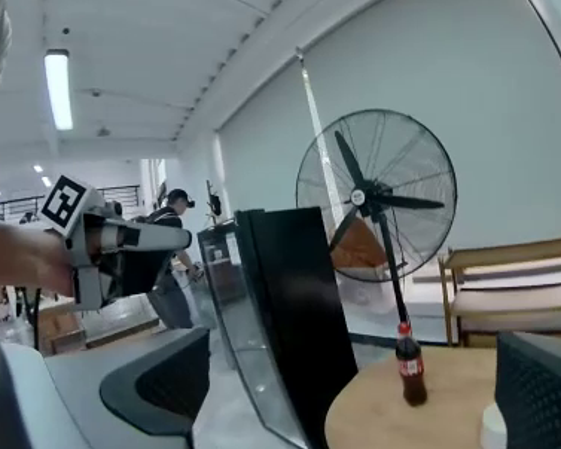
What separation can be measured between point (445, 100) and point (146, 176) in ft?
27.95

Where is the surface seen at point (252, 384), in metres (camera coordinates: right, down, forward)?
(-0.157, 0.696, 0.897)

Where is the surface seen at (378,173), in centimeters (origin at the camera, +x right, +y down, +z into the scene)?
(41.0, -22.4, 88.3)

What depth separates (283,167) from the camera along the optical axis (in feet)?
7.16

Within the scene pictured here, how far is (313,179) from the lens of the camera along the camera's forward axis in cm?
110.8

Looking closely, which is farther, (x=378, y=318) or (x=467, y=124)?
(x=378, y=318)

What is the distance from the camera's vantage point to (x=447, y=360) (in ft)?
1.67

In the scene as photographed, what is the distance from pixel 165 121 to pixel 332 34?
2.72m

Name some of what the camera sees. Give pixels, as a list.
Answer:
- table (408, 440)

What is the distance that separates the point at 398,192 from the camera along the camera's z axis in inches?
32.57

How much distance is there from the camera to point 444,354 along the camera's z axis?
0.54m

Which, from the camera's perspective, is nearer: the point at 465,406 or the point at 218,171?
the point at 465,406

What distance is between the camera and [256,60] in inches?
78.80

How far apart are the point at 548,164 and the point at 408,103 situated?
0.92 m

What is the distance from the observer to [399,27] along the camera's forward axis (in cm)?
111.0

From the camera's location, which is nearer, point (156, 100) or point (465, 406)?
point (465, 406)

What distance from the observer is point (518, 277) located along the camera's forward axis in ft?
2.46

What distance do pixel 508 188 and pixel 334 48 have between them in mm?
1674
